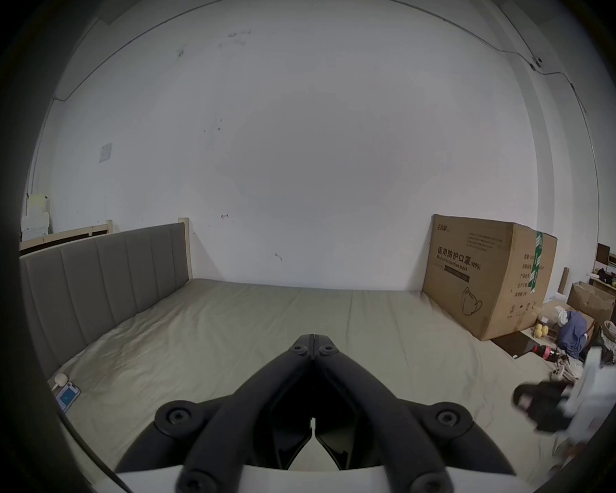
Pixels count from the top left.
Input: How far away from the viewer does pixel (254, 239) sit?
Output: approximately 110.9 cm
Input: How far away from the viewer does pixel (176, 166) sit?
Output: approximately 102.8 cm
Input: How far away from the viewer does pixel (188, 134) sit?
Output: approximately 99.1 cm
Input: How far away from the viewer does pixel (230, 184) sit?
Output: approximately 105.5 cm
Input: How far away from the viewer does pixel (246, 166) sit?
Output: approximately 103.5 cm
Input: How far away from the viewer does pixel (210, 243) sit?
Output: approximately 111.8 cm
